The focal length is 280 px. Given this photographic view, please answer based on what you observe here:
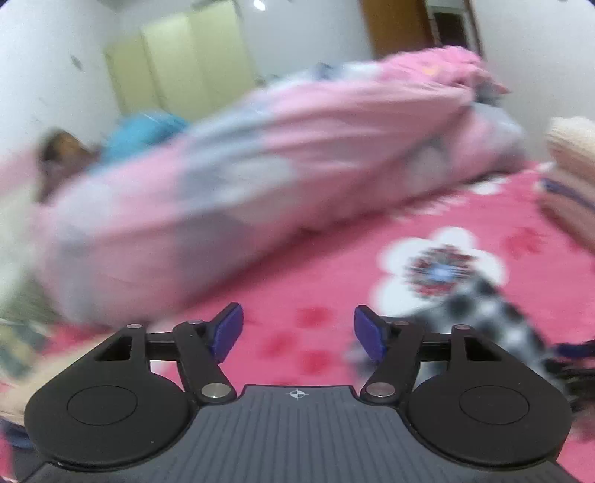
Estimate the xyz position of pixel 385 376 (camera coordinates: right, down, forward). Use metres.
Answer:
(0.024, 0.036, 0.068)

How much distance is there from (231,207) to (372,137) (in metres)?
0.28

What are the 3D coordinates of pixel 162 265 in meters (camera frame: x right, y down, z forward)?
(-0.241, 0.034, 0.450)

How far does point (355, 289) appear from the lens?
17.68 inches

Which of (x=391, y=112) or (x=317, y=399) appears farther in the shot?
(x=391, y=112)

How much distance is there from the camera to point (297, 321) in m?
0.42

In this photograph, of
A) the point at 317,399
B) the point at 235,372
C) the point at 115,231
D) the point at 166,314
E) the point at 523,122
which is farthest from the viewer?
the point at 523,122

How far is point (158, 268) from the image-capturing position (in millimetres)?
449

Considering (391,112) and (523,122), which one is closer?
(391,112)

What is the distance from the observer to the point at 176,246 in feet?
1.45

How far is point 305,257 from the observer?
21.78 inches

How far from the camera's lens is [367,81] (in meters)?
0.43

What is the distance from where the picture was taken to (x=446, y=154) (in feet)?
1.89

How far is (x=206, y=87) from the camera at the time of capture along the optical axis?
1675 millimetres

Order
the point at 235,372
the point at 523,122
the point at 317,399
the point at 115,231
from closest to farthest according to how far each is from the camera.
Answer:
the point at 317,399, the point at 235,372, the point at 115,231, the point at 523,122

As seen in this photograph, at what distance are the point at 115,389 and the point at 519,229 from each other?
651 millimetres

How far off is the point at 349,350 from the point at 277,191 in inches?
10.79

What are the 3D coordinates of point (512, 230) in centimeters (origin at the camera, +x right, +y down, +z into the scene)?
(44.4, -3.3, 45.5)

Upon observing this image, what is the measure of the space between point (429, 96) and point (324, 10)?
203.4 cm

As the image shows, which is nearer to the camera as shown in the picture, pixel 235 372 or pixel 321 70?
pixel 235 372

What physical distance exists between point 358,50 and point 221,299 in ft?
7.61

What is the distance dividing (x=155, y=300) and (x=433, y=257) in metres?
0.53

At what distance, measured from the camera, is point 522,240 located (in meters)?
0.42
